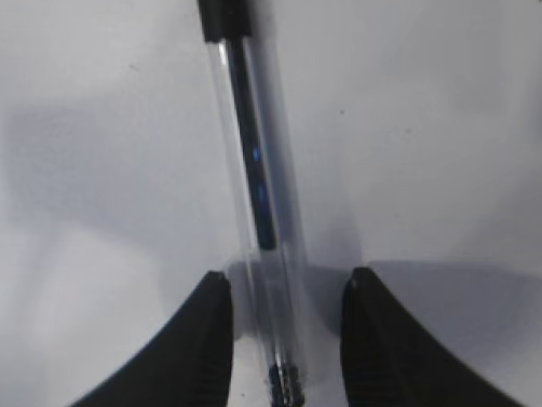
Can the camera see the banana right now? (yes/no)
No.
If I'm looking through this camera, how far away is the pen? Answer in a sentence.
The estimated depth of the pen from the camera is 11.8 centimeters.
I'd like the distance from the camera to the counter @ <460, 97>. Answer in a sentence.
Seen from the camera, the counter @ <460, 97> lies at a depth of 11.2 centimeters.
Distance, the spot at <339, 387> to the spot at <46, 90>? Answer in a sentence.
The estimated distance from the spot at <46, 90> to the spot at <339, 387> is 9.6 centimeters.
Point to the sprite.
I can't see the sprite here.
